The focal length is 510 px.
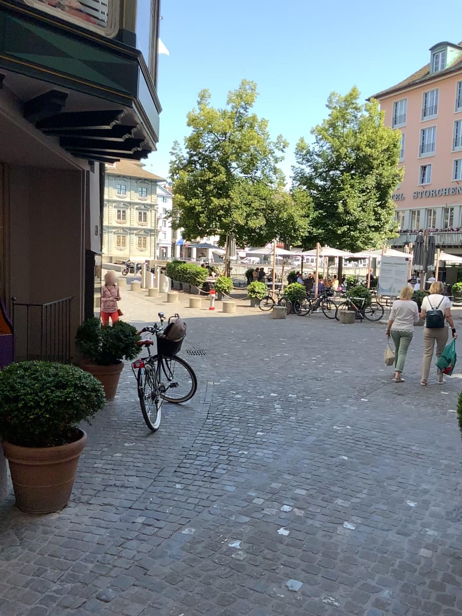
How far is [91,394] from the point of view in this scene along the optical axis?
3605 mm

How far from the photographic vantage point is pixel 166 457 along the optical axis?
15.2 ft

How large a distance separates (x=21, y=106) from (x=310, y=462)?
3.93 m

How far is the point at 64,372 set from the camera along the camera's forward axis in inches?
141

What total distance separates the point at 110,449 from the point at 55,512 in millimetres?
1270

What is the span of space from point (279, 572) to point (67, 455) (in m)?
1.57

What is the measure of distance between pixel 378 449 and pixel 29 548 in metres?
3.25

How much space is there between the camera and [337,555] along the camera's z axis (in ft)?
10.1

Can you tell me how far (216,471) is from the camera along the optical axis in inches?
171

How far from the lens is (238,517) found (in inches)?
139

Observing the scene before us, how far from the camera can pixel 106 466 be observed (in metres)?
4.34

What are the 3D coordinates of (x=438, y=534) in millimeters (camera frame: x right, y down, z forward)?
(1359, 1504, 3385)

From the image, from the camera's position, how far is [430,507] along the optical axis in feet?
12.4

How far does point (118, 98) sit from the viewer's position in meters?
4.32

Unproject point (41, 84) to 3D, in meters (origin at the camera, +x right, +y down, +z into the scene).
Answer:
(-1.44, -1.68, 3.88)

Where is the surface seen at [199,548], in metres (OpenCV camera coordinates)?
(-0.20, 1.47, 3.10)
